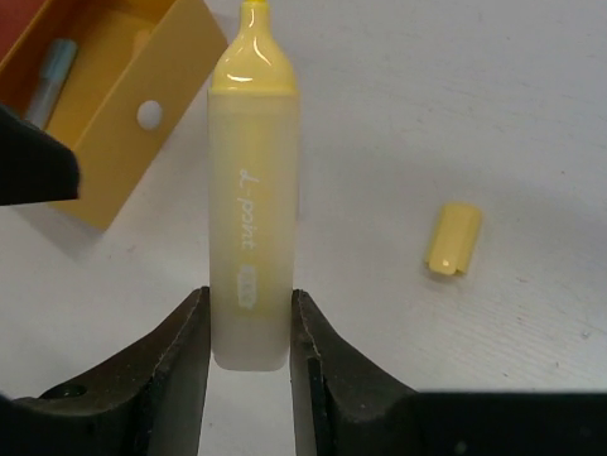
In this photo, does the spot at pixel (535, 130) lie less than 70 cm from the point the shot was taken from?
Yes
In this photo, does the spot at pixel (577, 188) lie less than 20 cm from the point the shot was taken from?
No
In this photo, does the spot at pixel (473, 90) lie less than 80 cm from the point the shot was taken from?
Yes
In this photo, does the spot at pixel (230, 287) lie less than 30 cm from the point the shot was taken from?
Yes
